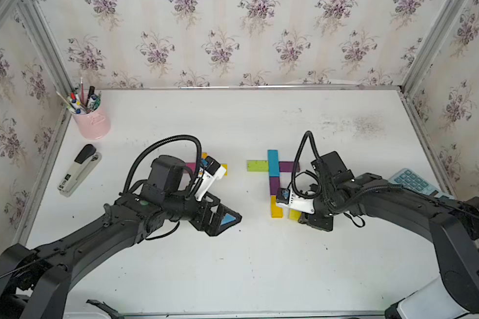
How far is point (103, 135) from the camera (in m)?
1.111
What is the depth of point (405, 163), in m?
1.052
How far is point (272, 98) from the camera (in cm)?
126.0
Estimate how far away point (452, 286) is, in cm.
48.4
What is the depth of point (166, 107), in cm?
120.5
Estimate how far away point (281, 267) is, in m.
0.860
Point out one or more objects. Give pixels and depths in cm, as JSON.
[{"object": "teal wooden block", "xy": [272, 156], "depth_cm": 105.7}, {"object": "pink metal pen bucket", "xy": [96, 124], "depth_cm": 104.7}]
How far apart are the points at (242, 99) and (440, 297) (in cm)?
85.8
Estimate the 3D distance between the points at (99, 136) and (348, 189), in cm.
77.1
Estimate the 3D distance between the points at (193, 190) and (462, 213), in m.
0.501
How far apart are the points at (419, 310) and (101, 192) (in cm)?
79.0
